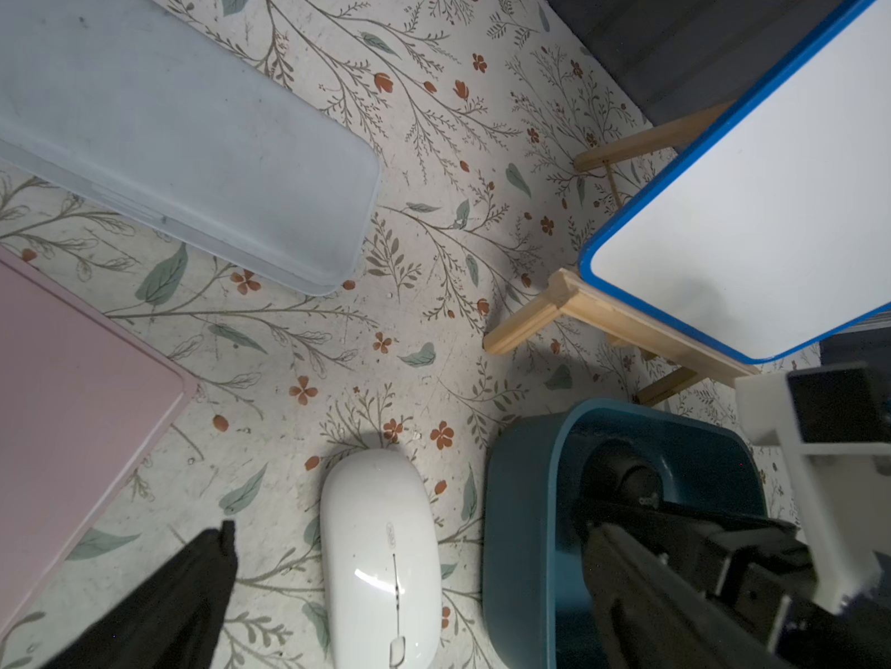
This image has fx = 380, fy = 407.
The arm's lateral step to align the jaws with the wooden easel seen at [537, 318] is 0.083 m to the right.
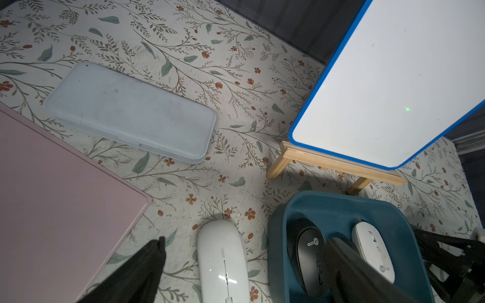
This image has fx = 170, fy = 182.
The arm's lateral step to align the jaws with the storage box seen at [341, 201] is 0.156 m to the right.
